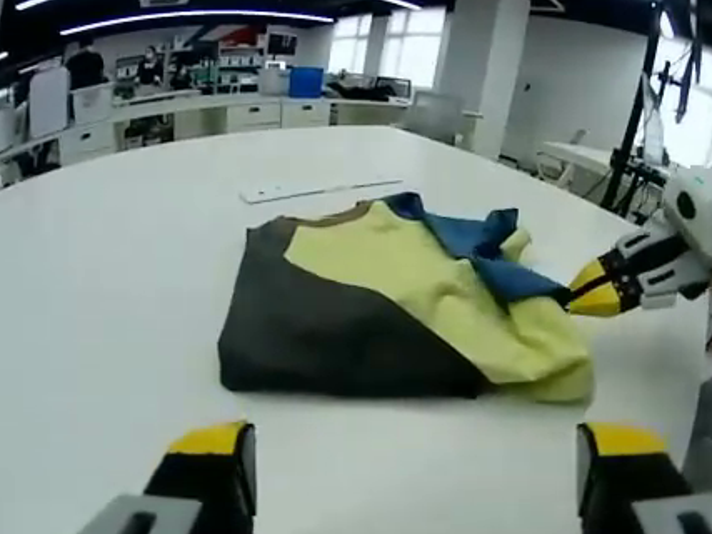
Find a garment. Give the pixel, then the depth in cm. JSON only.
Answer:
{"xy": [366, 306], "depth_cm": 24.2}

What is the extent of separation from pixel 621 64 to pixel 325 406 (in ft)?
17.47

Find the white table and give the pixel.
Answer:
(64, 306)

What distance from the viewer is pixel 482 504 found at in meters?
0.15

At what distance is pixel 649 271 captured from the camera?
0.724 ft

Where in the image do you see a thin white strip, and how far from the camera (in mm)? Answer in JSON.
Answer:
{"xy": [314, 189], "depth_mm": 557}

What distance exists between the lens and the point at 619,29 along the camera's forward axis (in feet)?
9.56

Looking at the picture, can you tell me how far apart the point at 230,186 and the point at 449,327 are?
0.45 meters

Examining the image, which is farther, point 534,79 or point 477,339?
point 534,79

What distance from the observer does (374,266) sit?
0.34m

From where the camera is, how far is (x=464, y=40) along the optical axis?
3721 mm

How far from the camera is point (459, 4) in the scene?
11.738 ft

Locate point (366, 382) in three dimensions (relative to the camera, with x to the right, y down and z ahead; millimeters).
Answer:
(5, 73, 214)

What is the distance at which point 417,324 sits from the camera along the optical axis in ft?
0.75

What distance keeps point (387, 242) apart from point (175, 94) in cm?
500.8

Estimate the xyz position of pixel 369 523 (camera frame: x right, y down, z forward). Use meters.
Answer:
(0.001, 0.127, 0.141)

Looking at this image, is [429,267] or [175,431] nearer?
[175,431]

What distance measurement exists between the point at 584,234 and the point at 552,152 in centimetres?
192.5

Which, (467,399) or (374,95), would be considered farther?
(374,95)

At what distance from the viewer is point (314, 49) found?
6.61m
